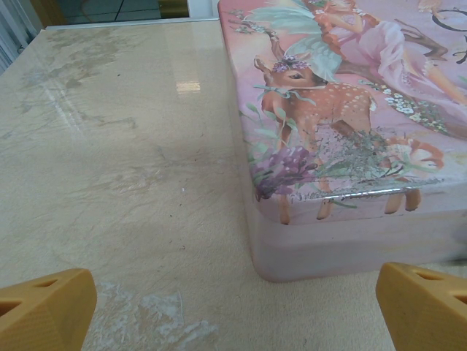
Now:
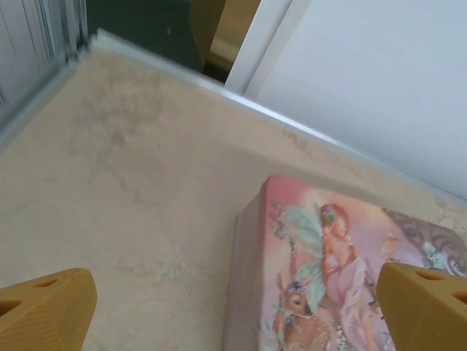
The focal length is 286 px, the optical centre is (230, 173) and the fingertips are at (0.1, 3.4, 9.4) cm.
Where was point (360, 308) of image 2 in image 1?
[413, 62]
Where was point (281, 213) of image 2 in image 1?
[244, 16]
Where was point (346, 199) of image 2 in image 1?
out of view
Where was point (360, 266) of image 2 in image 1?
[389, 27]
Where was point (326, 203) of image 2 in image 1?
out of view
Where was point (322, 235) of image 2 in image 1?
[314, 16]
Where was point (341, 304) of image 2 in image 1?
[375, 65]
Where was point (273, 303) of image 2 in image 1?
[257, 85]
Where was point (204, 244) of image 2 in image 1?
[194, 136]
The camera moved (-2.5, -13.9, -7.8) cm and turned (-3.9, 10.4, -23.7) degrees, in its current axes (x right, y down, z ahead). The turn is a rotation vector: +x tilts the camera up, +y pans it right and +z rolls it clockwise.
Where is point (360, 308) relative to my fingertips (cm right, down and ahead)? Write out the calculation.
Same point in image 1: (413, 62)
Lens distortion: small
Without the rotation = (413, 62) rotated by (3.9, -10.4, 23.7) degrees = (380, 119)
Disparity in y = 119 − 308 = -189 px
Pixels from centre = 119 − 173 = -54 px
Depth = (focal length × move down − pixels from centre × move ahead) / disparity = (286 × (-13.9) − (-54) × (-7.8)) / (-189) = (-3975.4 − 421.2) / (-189) = -4396.6 / (-189) = 23.3 cm
Right of the camera ≈ 10.8 cm
Down from the camera ≈ 11.2 cm
From the fingertips = (right, down, depth) − fingertips = (10.8, 11.2, 23.3) − (0.1, 3.4, 9.4) = (10.7, 7.8, 13.9) cm
Between the fingers? no
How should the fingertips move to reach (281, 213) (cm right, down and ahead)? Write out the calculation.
Same point in image 1: (244, 16)
Lens distortion: small
Without the rotation = (244, 16) rotated by (3.9, -10.4, 23.7) degrees = (261, 1)
Disparity in y = 1 − 213 = -212 px
Pixels from centre = 1 − 173 = -172 px
Depth = (focal length × move down − pixels from centre × move ahead) / disparity = (286 × (-13.9) − (-172) × (-7.8)) / (-212) = (-3975.4 − 1341.6) / (-212) = -5317 / (-212) = 25.1 cm
Right of the camera = (x − centre x) × depth / focal length = (281 − 230) × 25.1 / 286 = 4.5 cm
Down from the camera = (y − centre y) × depth / focal length = (213 − 173) × 25.1 / 286 = 3.5 cm
From the fingertips = (right, down, depth) − fingertips = (4.5, 3.5, 25.1) − (0.1, 3.4, 9.4) = (4.4, 0.1, 15.7) cm
Between the fingers? no
